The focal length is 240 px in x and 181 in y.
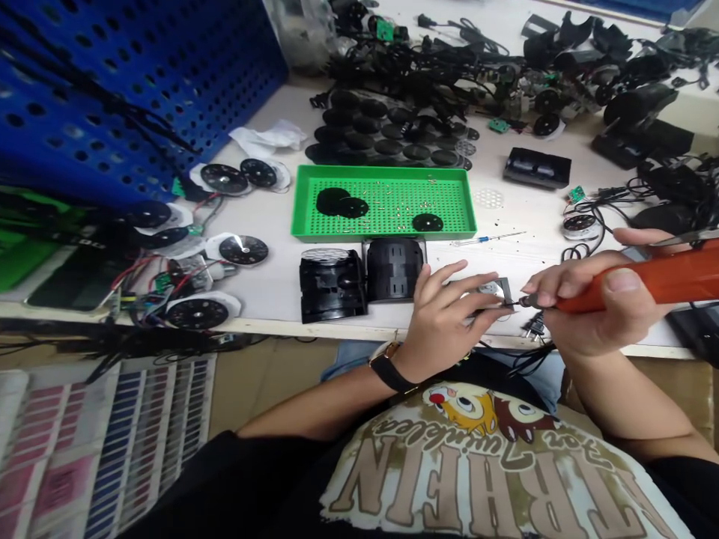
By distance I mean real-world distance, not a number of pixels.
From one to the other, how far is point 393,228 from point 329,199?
0.114m

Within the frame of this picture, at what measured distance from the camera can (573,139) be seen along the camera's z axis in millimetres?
369

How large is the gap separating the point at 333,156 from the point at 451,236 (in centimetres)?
26.5

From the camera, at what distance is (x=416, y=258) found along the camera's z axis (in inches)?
12.65

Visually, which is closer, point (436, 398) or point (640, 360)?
point (436, 398)

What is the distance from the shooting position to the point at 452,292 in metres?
0.212

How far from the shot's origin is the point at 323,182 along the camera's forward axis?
0.423m

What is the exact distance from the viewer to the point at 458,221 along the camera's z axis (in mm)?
348

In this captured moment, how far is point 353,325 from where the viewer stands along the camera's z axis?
333 mm

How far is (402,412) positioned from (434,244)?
268 millimetres

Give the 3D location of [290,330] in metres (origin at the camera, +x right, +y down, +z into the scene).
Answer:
(-0.078, 0.099, 0.350)

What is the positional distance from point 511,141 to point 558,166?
0.371 ft

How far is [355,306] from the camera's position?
303 millimetres

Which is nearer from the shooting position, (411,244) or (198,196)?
(411,244)

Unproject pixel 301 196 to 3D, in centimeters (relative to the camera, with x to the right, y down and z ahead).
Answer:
(-7.5, -13.7, 40.1)

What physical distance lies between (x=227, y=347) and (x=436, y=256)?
1066 millimetres

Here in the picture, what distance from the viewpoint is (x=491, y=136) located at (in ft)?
1.332

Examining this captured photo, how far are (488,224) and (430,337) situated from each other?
0.863 feet

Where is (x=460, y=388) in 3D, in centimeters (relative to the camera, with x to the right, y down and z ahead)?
(10.1, 16.9, 23.7)

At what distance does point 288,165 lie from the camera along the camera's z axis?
1.473 ft
